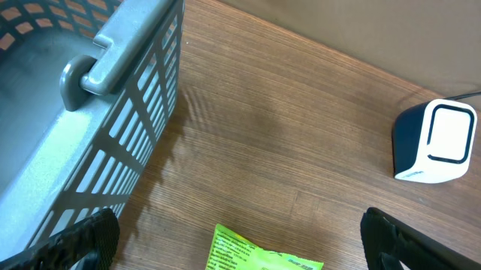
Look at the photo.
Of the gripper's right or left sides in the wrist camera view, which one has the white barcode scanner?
Right
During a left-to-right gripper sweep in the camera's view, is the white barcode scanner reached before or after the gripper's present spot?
After
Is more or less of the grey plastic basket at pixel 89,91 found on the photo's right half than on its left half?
Less
